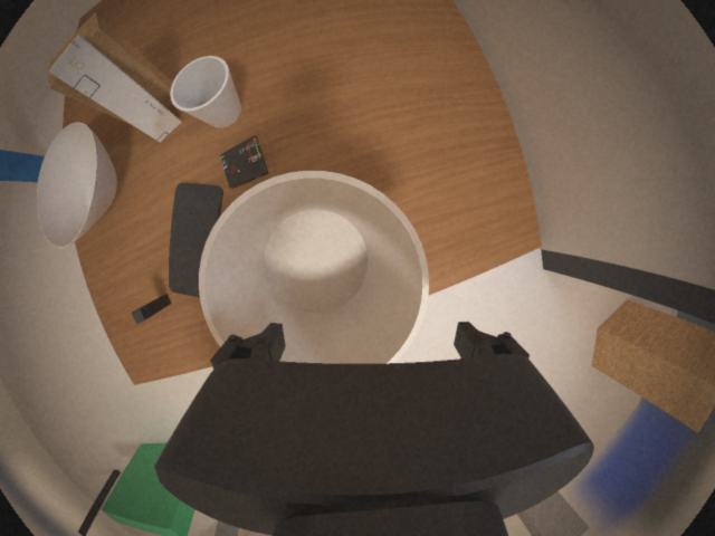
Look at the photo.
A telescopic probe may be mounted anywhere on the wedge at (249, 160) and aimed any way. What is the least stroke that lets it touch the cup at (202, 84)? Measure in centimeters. 3
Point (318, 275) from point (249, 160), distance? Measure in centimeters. 16
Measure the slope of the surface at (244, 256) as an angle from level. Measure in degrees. 84
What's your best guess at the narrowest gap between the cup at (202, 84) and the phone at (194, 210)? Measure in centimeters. 7
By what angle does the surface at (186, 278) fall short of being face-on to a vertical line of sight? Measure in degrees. 0
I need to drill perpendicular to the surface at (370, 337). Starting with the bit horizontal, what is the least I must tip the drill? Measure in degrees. 5
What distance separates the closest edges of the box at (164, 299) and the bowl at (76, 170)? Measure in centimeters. 12
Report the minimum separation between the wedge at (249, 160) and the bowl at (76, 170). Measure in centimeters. 16
